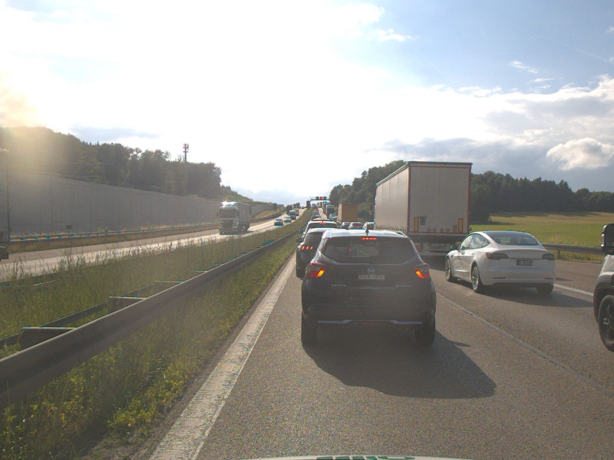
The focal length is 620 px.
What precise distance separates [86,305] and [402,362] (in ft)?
11.9

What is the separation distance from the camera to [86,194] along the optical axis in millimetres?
67825

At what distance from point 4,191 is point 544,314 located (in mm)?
18136

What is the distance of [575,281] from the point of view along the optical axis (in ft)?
57.3

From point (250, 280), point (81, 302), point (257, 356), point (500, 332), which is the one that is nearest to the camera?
point (81, 302)

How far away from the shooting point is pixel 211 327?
856cm

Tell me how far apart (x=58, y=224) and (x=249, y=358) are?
191ft

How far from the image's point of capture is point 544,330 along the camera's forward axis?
9.26 m

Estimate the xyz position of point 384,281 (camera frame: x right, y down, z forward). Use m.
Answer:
(0.93, 0.59, 7.42)

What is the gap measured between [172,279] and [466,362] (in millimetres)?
4304

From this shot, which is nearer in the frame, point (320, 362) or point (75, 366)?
point (75, 366)

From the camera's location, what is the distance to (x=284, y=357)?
7.36m

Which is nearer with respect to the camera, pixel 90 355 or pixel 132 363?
pixel 90 355

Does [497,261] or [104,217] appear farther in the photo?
[104,217]

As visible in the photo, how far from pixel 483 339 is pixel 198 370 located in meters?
3.98

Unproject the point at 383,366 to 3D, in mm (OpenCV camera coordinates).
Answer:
(847, 1438, 6840)

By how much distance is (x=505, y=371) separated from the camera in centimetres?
649

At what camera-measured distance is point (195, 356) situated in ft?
22.6

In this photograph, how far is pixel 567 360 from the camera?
715cm

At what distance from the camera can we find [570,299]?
1321 centimetres

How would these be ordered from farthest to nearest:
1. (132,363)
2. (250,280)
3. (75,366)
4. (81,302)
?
(250,280)
(81,302)
(132,363)
(75,366)

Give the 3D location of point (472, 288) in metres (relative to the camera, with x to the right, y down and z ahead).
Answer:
(4.19, 1.40, 15.51)

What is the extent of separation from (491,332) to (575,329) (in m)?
1.46
